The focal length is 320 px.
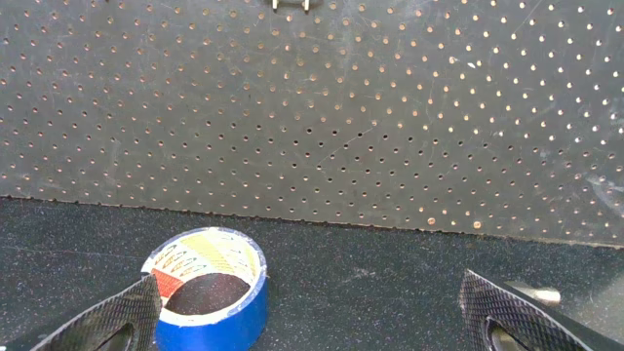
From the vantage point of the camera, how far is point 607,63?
289 millimetres

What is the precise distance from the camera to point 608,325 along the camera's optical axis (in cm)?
26.8

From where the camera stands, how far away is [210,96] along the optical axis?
1.026 feet

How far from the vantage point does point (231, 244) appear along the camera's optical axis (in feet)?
0.872

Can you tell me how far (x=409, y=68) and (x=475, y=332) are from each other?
0.841 ft

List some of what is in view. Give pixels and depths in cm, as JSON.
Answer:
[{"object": "pegboard", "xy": [322, 116], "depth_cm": 31.5}, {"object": "tape roll", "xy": [208, 287], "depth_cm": 27.7}]

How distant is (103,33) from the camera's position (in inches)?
11.68

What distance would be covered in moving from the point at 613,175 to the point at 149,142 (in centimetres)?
48.2

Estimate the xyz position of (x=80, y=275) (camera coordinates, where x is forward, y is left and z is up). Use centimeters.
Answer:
(27.8, 20.1, -8.5)

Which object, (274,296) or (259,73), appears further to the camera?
(259,73)

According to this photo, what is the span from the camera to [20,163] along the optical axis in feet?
1.139

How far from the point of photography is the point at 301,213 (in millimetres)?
354

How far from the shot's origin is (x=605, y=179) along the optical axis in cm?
32.8

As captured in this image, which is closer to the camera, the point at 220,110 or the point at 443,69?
the point at 443,69

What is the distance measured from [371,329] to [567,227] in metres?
0.263

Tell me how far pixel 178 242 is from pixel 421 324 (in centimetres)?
20.7

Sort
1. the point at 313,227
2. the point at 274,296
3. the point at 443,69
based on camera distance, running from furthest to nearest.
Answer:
the point at 313,227 → the point at 443,69 → the point at 274,296

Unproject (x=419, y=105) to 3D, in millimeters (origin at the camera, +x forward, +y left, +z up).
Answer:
(308, -106, 70)
